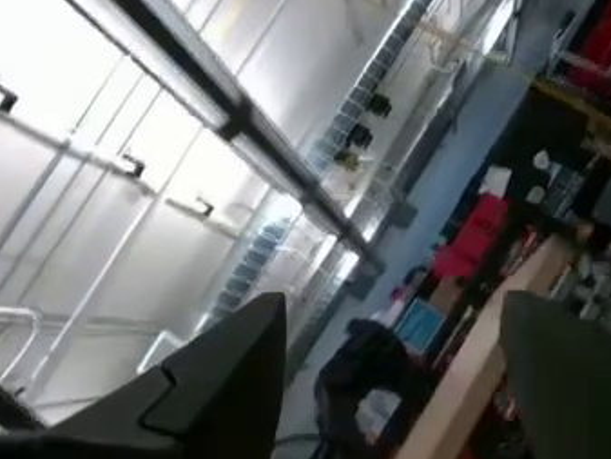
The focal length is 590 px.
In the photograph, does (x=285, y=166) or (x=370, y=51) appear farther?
(x=370, y=51)

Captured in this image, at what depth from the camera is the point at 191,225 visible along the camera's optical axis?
3.898m

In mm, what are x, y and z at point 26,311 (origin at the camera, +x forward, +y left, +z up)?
(2994, 1381, -404)

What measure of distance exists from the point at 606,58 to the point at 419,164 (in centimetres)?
171.3

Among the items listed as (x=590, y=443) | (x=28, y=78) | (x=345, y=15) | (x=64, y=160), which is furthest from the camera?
(x=345, y=15)

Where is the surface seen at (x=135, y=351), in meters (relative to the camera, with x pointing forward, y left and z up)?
(4.048, 1.143, -0.818)

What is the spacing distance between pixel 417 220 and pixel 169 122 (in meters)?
2.583

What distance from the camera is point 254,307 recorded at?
0.315 ft

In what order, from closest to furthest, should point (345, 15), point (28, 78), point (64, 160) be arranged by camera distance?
1. point (28, 78)
2. point (64, 160)
3. point (345, 15)

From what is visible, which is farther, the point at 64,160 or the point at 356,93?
the point at 356,93

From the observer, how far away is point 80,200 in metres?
3.035

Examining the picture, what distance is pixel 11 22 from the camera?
2.261m

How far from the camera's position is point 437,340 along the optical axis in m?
2.310

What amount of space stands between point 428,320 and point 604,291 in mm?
666

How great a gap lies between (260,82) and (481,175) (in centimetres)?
238.5

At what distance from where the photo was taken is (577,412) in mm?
77

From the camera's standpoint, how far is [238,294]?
4314mm

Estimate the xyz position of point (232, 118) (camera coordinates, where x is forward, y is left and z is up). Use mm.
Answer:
(2368, 287, 444)

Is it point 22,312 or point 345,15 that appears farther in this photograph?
point 345,15

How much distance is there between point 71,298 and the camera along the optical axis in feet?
10.931

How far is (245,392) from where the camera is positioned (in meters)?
0.077

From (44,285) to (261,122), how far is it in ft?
4.862

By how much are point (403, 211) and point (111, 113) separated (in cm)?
295.9
